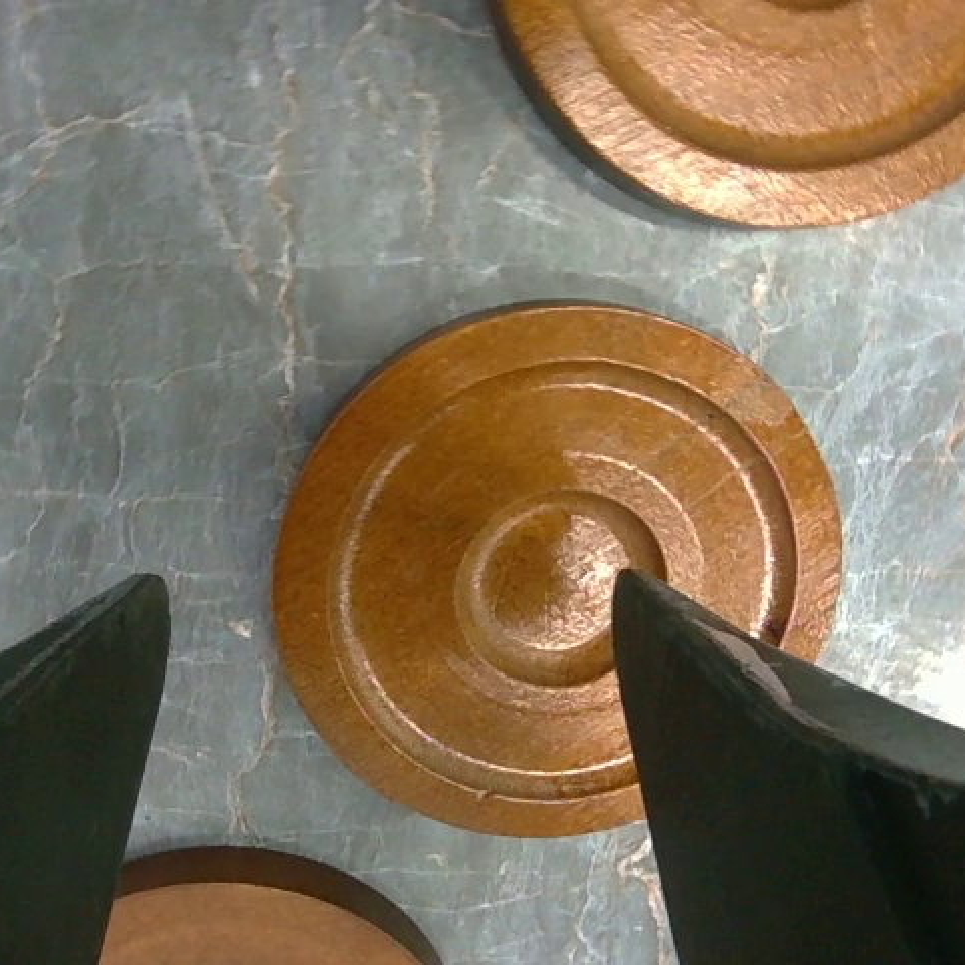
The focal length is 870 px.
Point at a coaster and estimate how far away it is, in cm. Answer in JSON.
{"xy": [569, 447], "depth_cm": 16.0}
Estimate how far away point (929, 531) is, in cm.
17.8
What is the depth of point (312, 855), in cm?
19.2
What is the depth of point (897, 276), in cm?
16.3
